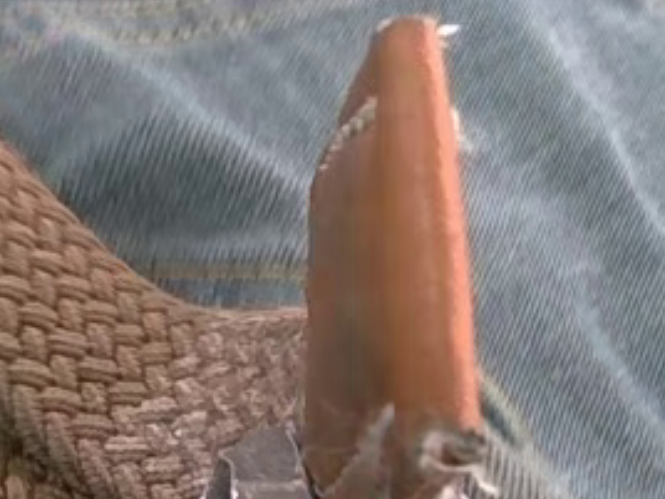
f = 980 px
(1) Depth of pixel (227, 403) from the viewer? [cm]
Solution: 10.8
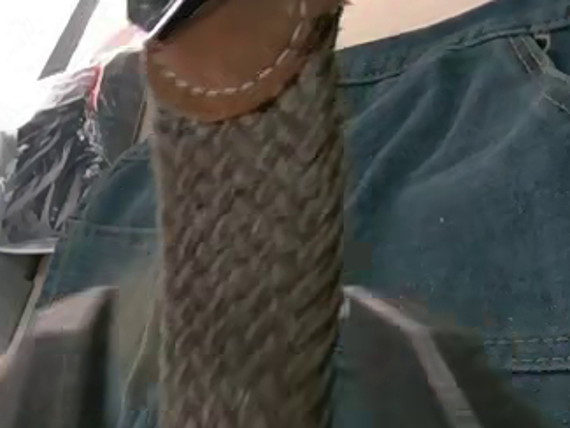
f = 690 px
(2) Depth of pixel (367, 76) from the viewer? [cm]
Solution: 32.4
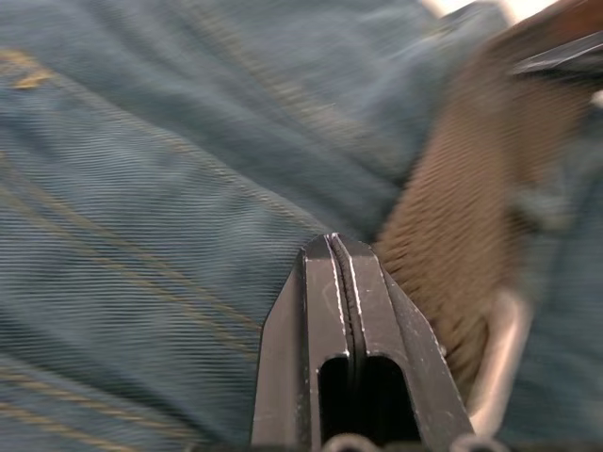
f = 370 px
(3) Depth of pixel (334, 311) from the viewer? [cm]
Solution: 6.4
